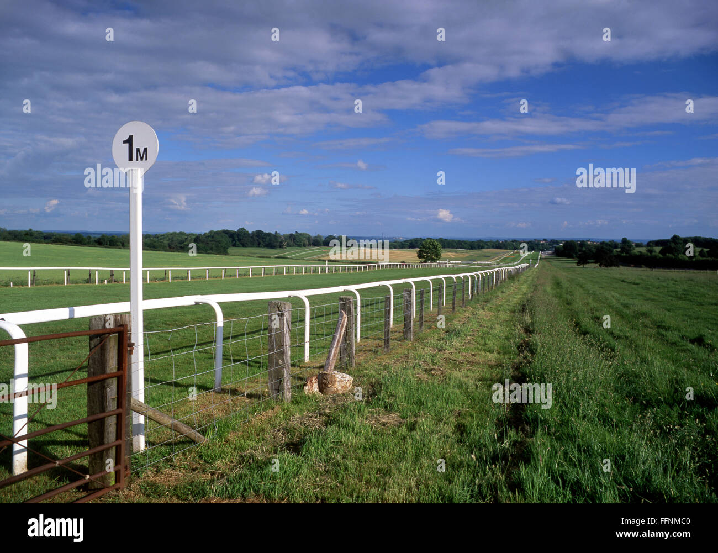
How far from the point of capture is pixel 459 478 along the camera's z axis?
3699mm

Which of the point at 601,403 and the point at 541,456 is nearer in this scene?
the point at 541,456

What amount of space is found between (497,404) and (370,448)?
2015mm

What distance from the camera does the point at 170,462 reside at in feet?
13.4

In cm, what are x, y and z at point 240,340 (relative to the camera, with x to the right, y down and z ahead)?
(-222, 120, 908)

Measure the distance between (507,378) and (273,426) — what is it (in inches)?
140

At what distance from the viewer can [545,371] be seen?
6.55 m

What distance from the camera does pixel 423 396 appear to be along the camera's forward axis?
575cm

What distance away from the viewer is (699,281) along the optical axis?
38.7 meters

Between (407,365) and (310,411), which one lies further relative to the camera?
(407,365)

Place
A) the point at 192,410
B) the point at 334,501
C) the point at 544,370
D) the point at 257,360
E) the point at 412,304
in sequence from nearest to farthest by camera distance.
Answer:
the point at 334,501, the point at 192,410, the point at 544,370, the point at 257,360, the point at 412,304

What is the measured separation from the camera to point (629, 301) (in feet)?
66.2

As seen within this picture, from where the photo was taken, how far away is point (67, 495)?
351 centimetres

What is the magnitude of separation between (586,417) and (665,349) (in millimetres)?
5845

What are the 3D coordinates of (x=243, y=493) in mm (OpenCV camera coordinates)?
(-846, 1591, 3555)

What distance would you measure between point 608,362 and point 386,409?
12.9 feet

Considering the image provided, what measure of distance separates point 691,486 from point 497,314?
11476 mm

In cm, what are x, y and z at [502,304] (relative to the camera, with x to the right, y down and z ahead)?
(533, 105, 1798)

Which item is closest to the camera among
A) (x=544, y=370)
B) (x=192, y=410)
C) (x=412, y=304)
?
(x=192, y=410)

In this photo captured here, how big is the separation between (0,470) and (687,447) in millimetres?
5465

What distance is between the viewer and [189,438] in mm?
4570

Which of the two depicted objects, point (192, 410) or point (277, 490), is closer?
point (277, 490)

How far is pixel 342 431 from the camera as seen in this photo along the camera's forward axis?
4.54 m
